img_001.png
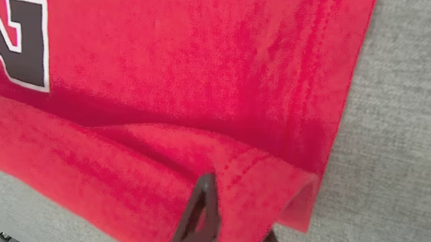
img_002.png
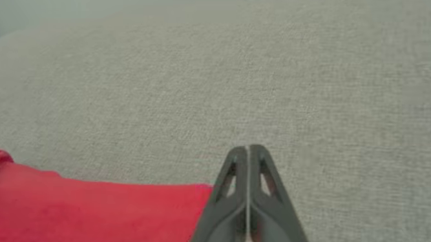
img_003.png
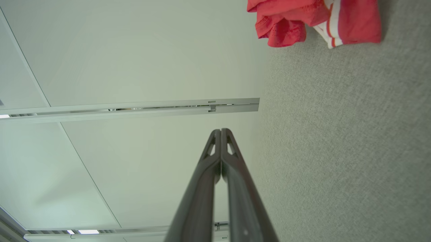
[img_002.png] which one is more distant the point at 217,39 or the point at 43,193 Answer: the point at 217,39
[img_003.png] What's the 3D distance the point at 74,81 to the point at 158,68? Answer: 15.9in
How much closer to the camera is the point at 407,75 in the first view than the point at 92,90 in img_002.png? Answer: 8.3in
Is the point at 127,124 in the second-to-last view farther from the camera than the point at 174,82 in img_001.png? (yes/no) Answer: yes
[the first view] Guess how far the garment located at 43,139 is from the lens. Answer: 6.3in
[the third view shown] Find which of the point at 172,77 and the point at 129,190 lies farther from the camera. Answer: the point at 129,190
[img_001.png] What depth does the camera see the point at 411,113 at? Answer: 4.4in
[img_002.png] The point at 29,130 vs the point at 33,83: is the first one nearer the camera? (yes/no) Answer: yes
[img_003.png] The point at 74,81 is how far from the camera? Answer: 29.2in
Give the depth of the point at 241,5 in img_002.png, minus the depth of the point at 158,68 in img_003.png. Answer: -13.6in
